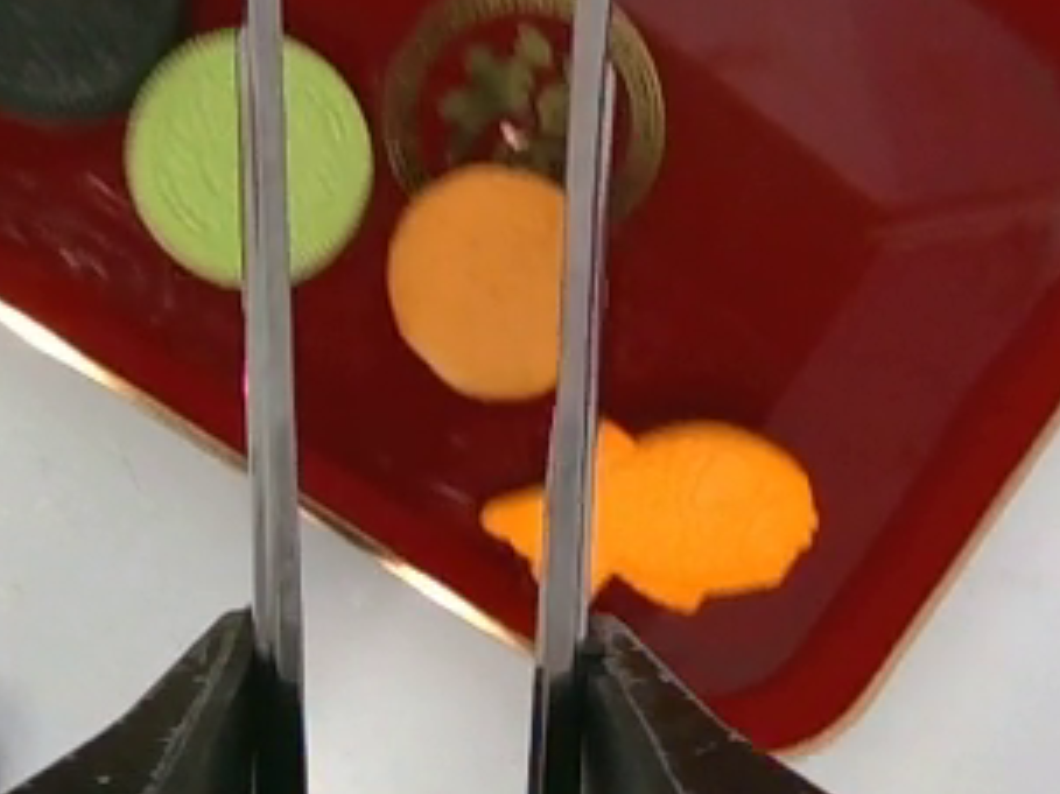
Query: Direction check: does moving the green round cookie near (180, 159) to the dotted round orange cookie near (474, 264) mean going left or right in the image?
Result: right
Query: Is the dotted round orange cookie near (474, 264) less broad than 0.02 m? True or false?
Result: false
